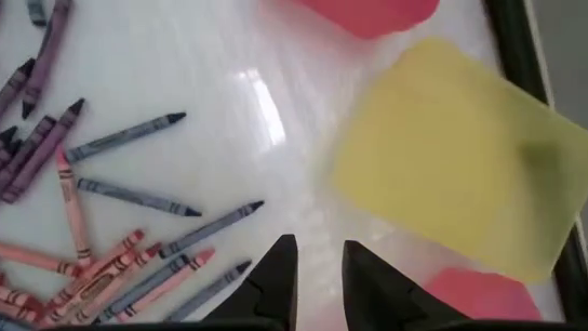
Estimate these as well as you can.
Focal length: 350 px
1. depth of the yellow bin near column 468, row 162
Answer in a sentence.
The yellow bin near column 468, row 162 lies at roughly 12.2 in from the camera.
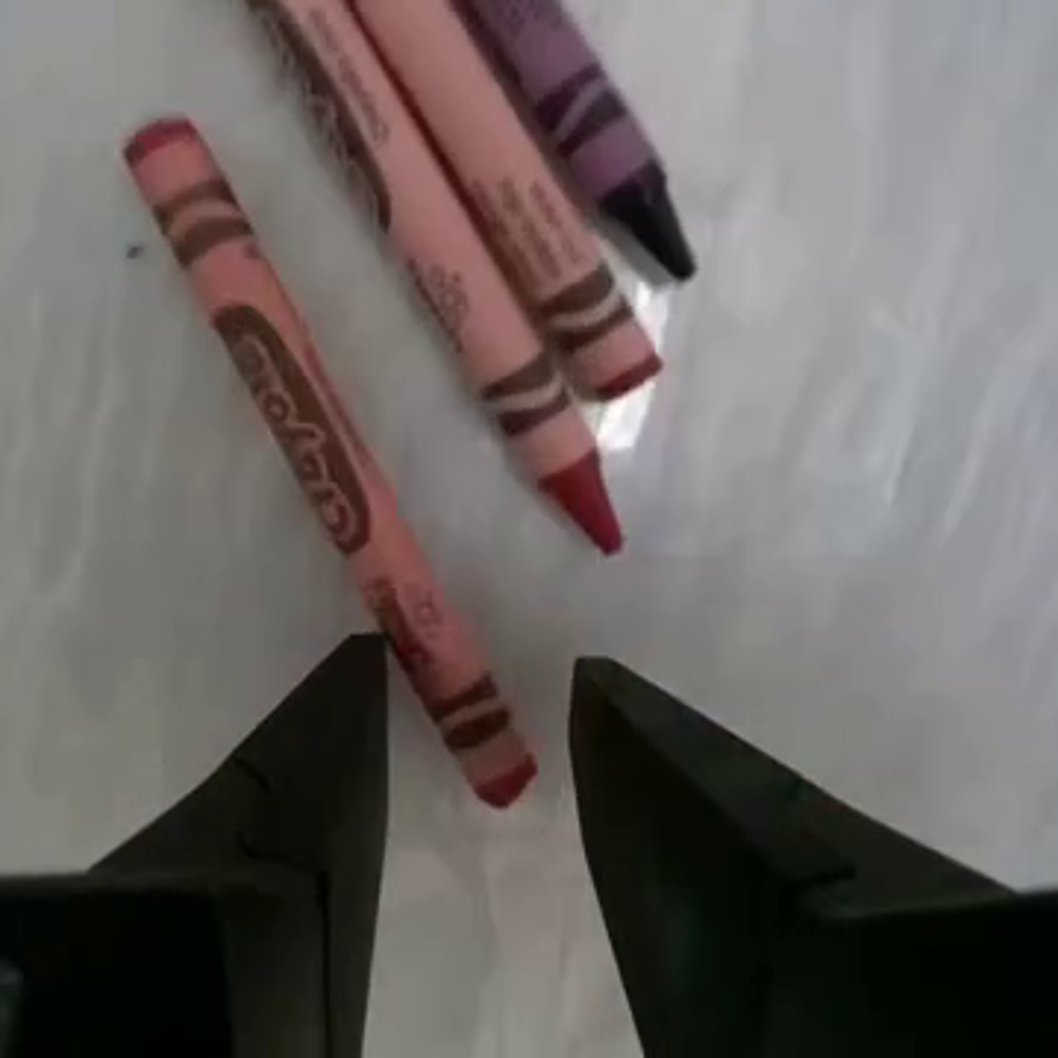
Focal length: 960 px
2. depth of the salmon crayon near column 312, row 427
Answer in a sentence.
The salmon crayon near column 312, row 427 lies at roughly 4.1 in from the camera.
